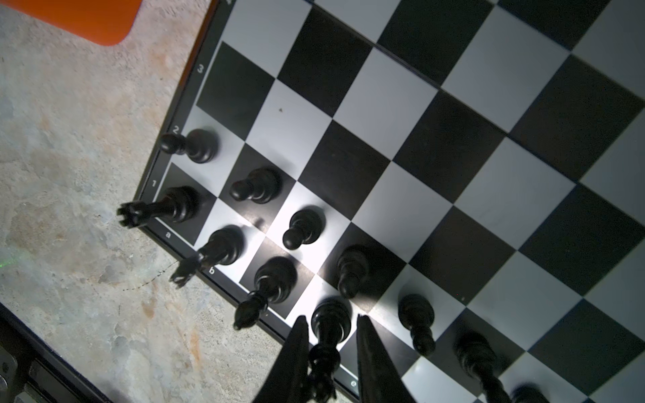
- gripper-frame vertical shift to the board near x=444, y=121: Up by 7 centimeters.
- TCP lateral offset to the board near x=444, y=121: Right by 5 centimeters.
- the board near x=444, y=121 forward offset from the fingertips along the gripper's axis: 4 centimeters.
